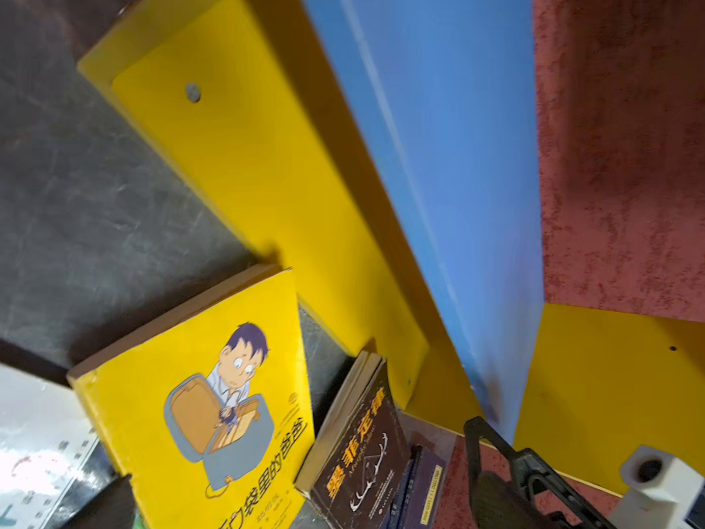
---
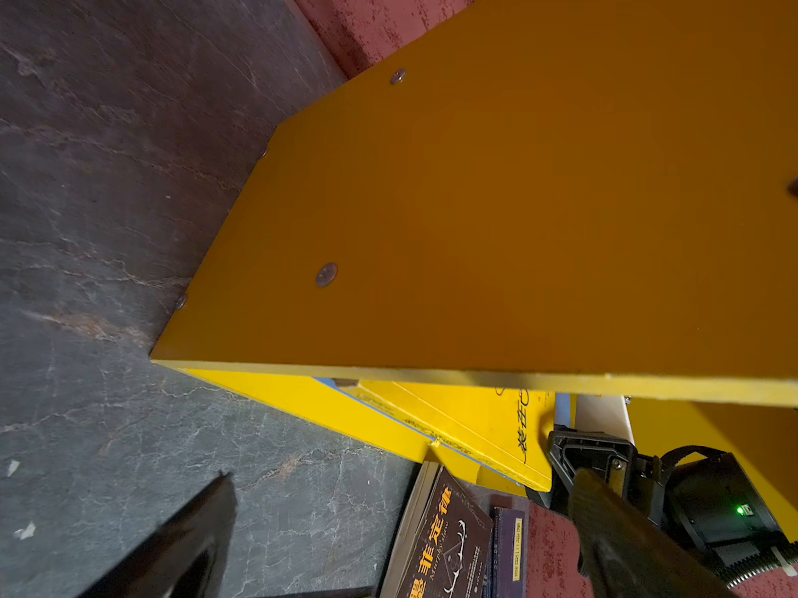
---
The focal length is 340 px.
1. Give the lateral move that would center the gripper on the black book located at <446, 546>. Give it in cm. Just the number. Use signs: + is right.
5.7
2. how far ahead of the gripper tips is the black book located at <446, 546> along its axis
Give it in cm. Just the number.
18.6
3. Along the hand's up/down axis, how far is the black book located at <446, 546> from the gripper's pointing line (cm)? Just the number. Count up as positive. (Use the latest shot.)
-36.1
